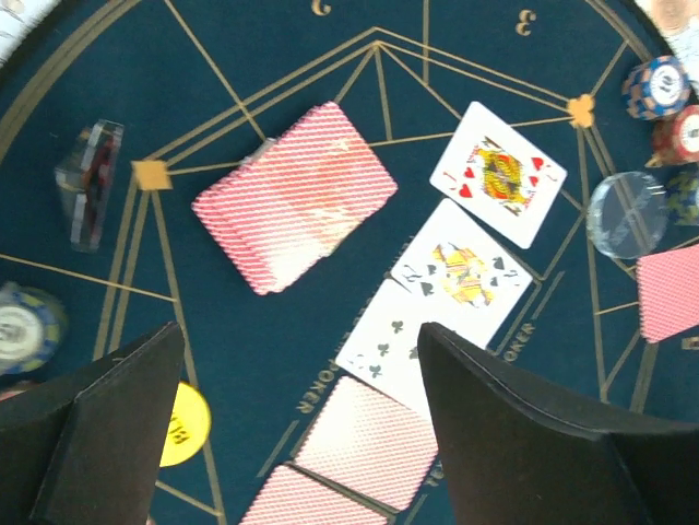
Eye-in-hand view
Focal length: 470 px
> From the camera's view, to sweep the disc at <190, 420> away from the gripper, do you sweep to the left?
yes
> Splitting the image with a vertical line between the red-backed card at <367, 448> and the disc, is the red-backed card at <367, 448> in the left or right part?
right
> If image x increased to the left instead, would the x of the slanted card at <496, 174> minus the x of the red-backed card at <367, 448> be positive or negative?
negative
